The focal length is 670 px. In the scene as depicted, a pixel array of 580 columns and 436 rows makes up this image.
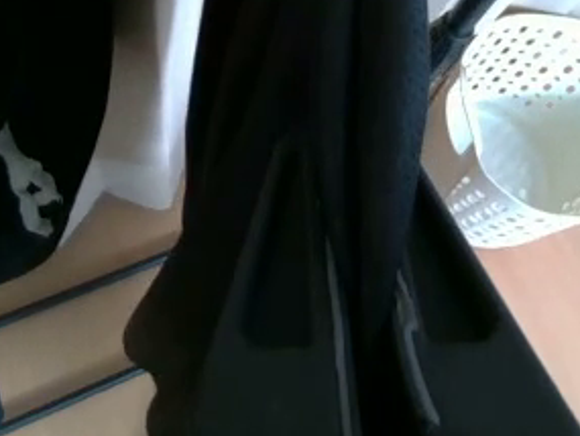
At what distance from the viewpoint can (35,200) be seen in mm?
376

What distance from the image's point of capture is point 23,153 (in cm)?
30.9

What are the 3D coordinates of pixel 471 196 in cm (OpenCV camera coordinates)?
(29.7, -3.7, 109.8)

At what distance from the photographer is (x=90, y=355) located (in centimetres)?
115.5

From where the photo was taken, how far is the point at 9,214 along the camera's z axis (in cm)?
38.2

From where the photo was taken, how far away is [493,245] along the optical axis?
1.312m

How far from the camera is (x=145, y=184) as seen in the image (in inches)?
42.80

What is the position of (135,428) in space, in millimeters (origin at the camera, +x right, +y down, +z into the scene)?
(-256, 346, 1129)

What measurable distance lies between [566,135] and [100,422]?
3.311ft

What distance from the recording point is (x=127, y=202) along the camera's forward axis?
4.055 feet

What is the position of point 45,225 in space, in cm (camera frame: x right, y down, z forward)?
(-15.2, 0.4, 41.6)

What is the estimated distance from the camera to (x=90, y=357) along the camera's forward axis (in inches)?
45.41

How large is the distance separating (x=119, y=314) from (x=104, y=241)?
0.135 meters

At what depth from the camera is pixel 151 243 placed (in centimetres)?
122.6
